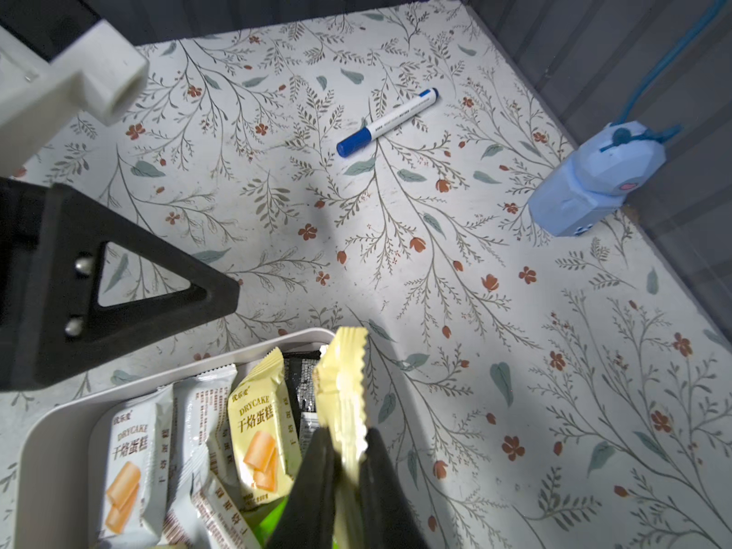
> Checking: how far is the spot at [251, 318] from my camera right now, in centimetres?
25.6 cm
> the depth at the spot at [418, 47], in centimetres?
42.3 cm
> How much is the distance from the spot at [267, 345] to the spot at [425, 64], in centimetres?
39.6 cm
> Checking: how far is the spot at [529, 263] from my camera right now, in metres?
0.318 m
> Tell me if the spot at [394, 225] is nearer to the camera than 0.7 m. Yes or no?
yes
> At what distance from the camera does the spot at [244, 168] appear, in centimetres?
31.0 cm
